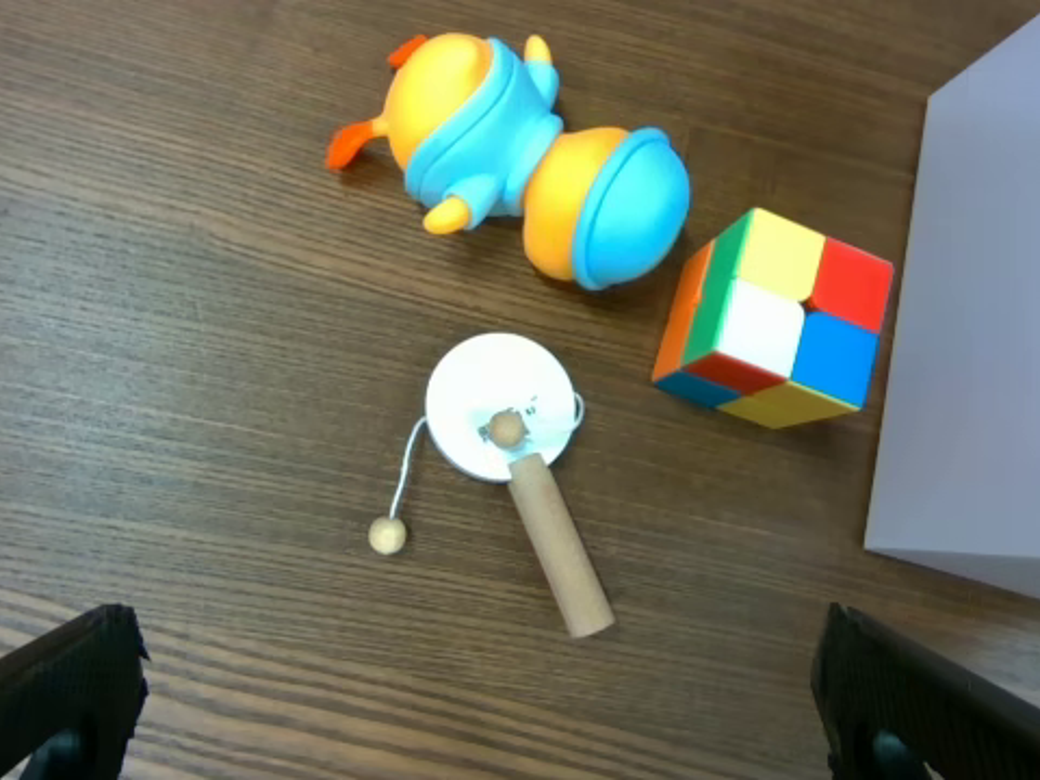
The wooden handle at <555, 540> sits 22.2 cm from the camera.
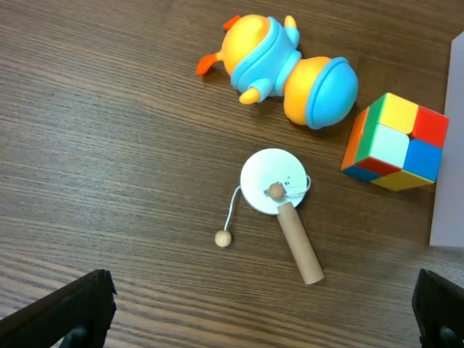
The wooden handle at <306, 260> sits 21.9 cm from the camera.
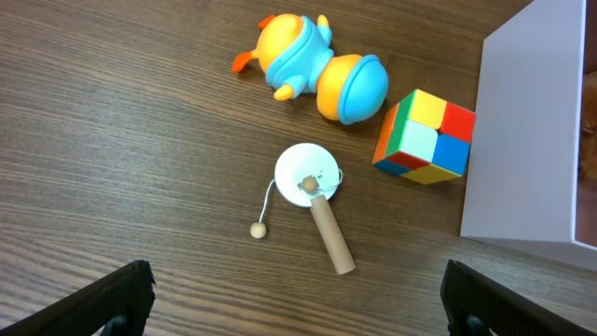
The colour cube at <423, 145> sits 20.9 cm from the camera.
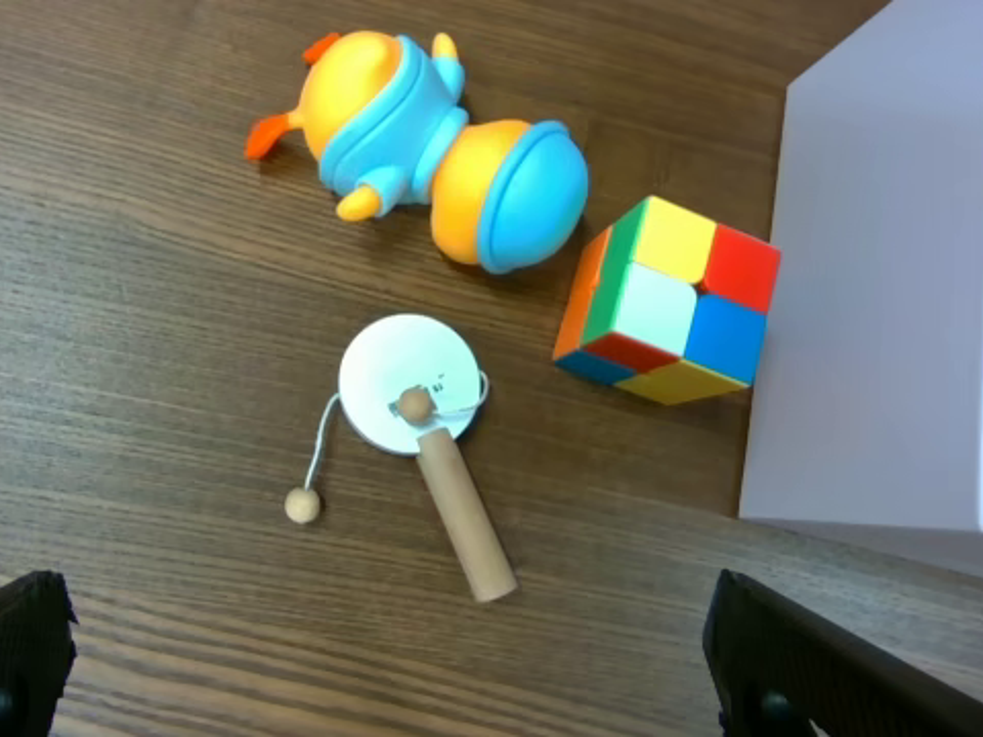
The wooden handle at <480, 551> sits 22.0 cm from the camera.
